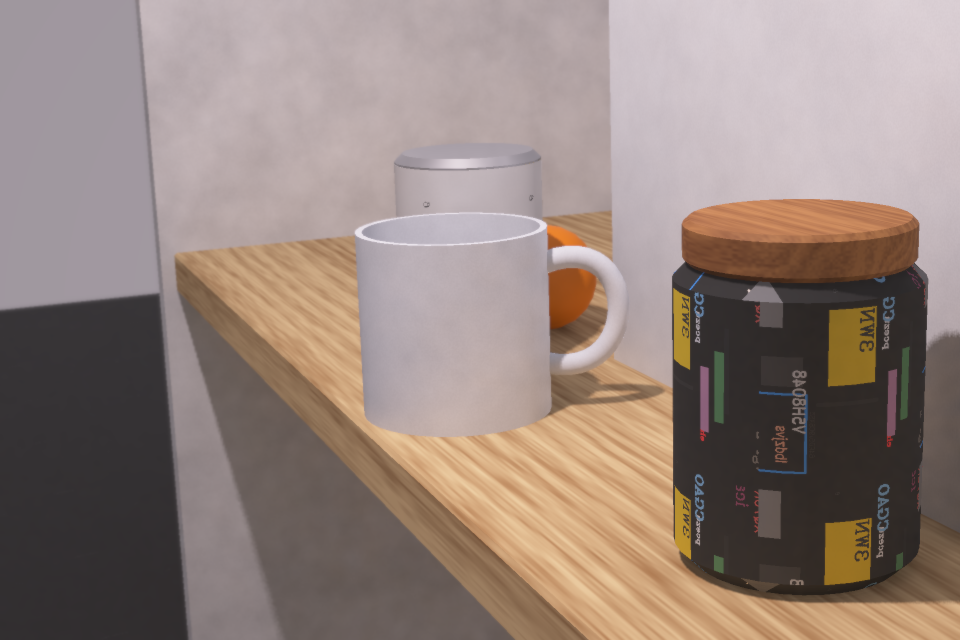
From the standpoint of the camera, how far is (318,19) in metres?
1.141

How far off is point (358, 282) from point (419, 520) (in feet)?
0.400

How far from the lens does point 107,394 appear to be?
3857mm

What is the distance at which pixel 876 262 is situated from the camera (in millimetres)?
471

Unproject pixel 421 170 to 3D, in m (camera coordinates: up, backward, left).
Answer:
(0.072, -0.744, 0.028)

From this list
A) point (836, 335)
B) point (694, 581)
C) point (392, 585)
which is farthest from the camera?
point (392, 585)

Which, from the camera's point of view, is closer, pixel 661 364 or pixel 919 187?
pixel 919 187

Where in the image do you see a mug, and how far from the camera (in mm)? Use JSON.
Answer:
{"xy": [468, 321], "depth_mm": 661}

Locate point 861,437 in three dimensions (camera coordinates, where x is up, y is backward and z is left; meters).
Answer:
(-0.037, -0.478, -0.119)

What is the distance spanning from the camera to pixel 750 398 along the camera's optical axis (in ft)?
1.573

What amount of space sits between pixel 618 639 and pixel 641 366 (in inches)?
12.16

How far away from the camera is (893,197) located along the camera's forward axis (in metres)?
0.556

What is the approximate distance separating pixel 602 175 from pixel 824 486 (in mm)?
789

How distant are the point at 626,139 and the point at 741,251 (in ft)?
0.936

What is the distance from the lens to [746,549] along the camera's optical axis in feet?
1.612

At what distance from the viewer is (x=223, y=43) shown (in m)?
1.119

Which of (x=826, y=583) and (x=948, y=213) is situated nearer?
(x=826, y=583)

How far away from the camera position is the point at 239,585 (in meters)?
1.208
